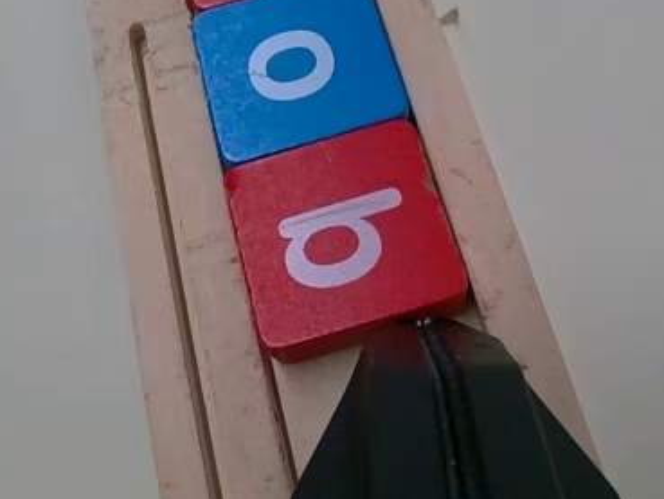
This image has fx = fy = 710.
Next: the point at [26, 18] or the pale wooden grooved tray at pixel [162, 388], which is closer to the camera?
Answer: Should be the pale wooden grooved tray at pixel [162, 388].
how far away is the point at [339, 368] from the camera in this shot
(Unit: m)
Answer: Looks like 0.098 metres.
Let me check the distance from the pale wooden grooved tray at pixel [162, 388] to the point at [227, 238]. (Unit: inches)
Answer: 1.0 inches or so.
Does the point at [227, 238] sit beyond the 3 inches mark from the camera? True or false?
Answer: true
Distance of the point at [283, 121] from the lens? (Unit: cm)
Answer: Roughly 11.7 centimetres.
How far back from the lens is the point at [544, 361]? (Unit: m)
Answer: Estimated at 0.099 metres.
